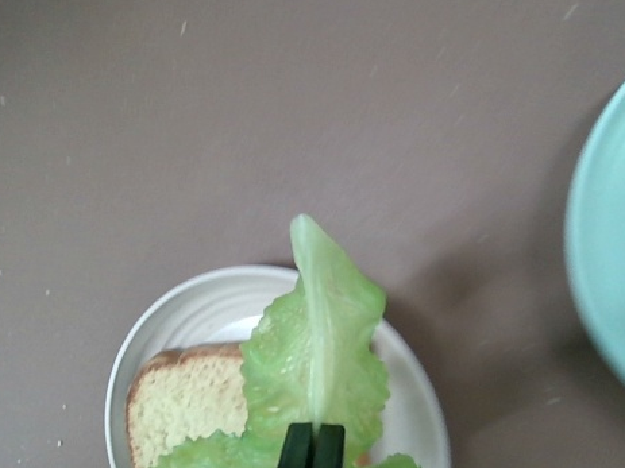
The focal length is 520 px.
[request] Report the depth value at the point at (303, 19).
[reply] about 29 cm
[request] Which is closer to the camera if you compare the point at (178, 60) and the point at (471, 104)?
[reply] the point at (471, 104)
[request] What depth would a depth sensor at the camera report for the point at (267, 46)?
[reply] about 29 cm
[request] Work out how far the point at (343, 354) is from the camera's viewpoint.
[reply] about 16 cm
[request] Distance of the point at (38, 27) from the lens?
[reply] about 35 cm
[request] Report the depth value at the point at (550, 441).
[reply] about 25 cm
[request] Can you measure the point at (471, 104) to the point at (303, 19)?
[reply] about 10 cm
